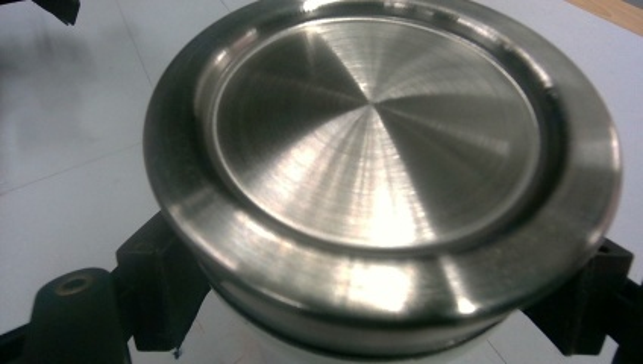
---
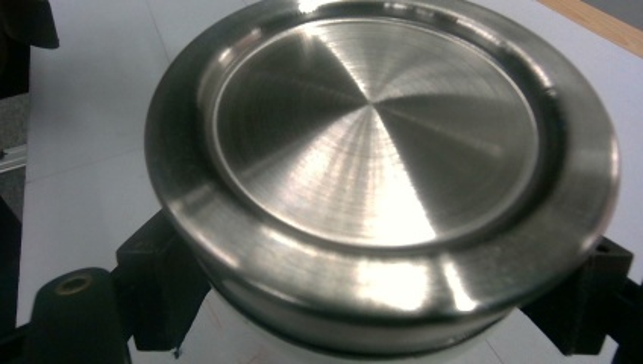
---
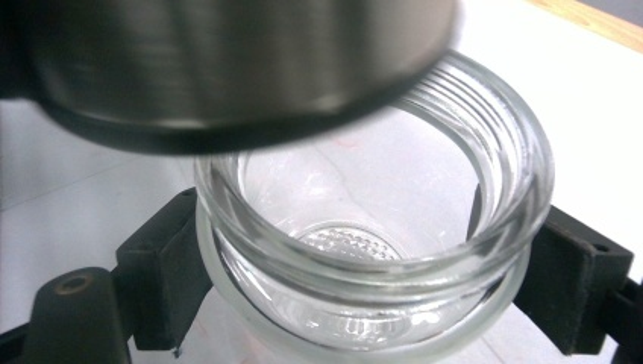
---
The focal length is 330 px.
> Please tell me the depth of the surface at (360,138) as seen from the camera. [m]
~0.232 metres
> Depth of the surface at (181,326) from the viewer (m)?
~0.071 metres
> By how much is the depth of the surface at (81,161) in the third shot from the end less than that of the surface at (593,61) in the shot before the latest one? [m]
0.087 metres
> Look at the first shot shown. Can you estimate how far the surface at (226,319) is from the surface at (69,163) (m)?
~0.151 metres
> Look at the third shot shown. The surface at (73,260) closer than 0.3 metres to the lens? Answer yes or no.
yes
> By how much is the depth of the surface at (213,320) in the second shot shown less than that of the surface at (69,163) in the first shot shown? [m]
0.051 metres
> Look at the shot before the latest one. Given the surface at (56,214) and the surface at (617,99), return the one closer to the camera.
the surface at (56,214)
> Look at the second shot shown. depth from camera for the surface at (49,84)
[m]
~0.259 metres
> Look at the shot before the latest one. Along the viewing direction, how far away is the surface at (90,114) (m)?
~0.241 metres
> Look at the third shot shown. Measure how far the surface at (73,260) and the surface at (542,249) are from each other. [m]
~0.218 metres
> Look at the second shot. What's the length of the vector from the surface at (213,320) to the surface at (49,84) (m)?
~0.239 metres
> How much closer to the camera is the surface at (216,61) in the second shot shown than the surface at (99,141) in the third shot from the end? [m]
0.136 metres
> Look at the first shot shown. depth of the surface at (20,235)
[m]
~0.181 metres
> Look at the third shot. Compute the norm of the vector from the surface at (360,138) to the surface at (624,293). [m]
~0.178 metres
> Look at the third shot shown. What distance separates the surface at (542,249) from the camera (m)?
~0.075 metres
